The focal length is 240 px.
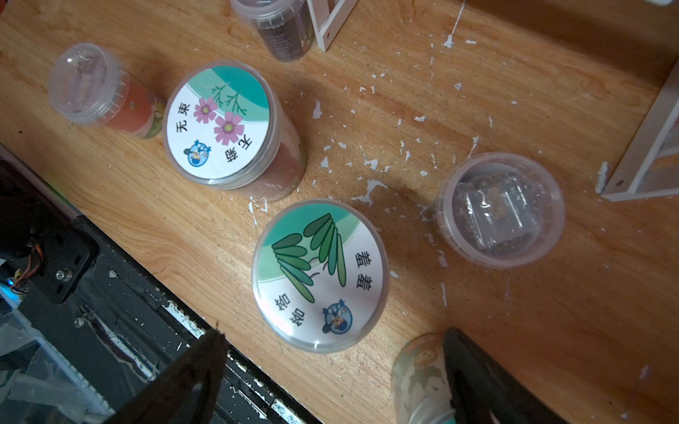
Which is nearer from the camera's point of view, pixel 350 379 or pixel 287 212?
pixel 287 212

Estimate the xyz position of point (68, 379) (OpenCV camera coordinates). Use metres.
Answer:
(-0.278, 0.170, 0.250)

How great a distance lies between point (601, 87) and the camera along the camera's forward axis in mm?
207

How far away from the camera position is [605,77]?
20.7cm

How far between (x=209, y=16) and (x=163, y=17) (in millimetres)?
64

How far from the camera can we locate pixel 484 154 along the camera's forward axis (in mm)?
157

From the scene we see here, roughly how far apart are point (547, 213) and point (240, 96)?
210mm

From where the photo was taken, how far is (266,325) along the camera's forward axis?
0.227m

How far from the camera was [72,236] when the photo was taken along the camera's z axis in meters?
0.265

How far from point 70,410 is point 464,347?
1.270 feet

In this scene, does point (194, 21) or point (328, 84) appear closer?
point (328, 84)

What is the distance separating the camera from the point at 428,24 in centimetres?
23.8

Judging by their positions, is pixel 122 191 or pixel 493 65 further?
pixel 122 191

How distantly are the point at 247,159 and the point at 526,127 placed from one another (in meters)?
0.239

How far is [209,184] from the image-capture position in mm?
159

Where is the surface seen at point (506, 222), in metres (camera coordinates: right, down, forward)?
(0.111, 0.009, 0.151)

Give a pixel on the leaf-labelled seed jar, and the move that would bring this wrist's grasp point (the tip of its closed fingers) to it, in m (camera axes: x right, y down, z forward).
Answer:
[319,275], offset (-0.008, -0.013, 0.044)

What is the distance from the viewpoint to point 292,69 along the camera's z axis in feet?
0.839
